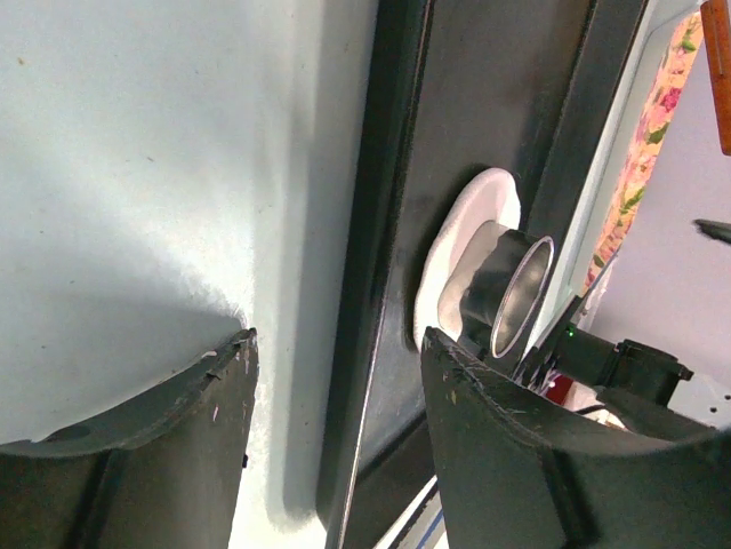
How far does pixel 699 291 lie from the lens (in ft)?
2.669

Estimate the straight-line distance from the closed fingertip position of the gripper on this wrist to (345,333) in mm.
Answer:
41

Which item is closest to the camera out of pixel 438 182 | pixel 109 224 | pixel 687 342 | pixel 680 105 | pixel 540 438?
pixel 540 438

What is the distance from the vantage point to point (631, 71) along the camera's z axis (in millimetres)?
438

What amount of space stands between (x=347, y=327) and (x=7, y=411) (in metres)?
0.114

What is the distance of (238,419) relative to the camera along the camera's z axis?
11.9 centimetres

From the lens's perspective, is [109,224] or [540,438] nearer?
[540,438]

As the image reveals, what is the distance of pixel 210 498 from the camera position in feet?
0.309

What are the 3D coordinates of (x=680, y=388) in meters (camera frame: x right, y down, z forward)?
(0.334, 0.121, 0.536)

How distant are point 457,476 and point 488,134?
0.177m

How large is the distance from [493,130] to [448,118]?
50 millimetres

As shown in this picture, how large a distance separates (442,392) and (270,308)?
0.067 m

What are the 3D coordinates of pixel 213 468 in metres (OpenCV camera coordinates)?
(-0.030, 0.038, 0.095)

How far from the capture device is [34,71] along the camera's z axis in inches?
3.10

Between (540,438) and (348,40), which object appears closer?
(540,438)

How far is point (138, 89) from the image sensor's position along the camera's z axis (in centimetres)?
9.5

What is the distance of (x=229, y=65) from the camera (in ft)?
0.358

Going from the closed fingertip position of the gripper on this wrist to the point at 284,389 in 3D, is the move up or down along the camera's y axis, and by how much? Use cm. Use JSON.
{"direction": "down", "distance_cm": 2.3}

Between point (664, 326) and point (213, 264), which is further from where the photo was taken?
point (664, 326)

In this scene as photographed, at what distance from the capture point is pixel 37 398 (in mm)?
101

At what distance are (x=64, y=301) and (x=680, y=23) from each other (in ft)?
1.999

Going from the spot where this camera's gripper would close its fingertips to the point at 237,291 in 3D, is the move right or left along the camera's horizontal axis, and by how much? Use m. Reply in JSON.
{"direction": "left", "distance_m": 0.027}

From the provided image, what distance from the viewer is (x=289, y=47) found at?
0.398ft

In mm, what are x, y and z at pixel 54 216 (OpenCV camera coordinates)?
(-59, -11, 90)

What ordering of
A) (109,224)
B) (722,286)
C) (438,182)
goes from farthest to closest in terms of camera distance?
(722,286) → (438,182) → (109,224)

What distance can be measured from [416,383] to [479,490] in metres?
0.209

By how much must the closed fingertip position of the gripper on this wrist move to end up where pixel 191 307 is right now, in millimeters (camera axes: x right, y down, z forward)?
(-36, -11, -22)
